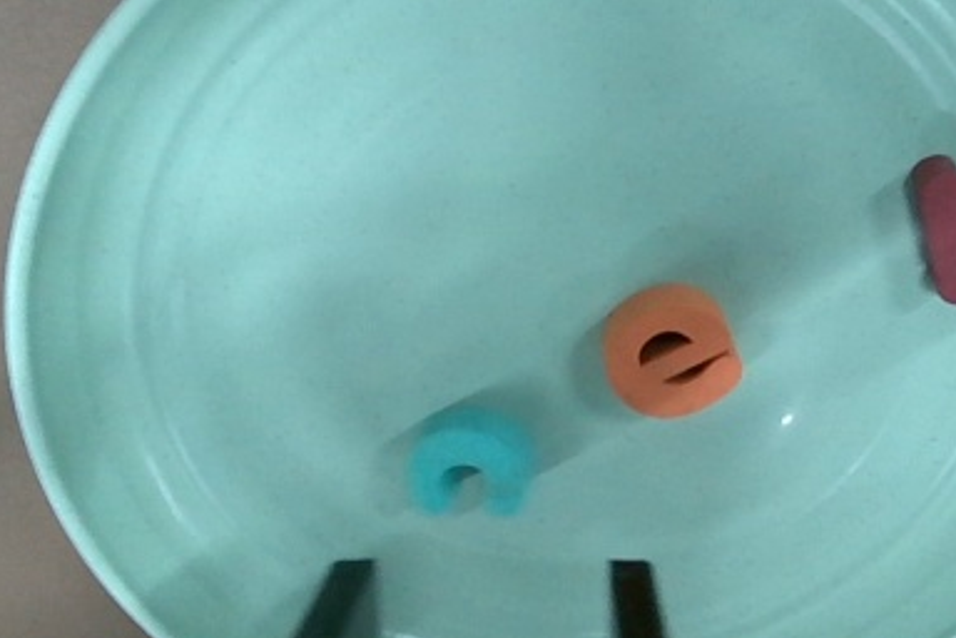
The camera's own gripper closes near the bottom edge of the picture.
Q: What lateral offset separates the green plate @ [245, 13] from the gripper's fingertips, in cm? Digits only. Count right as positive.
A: -4
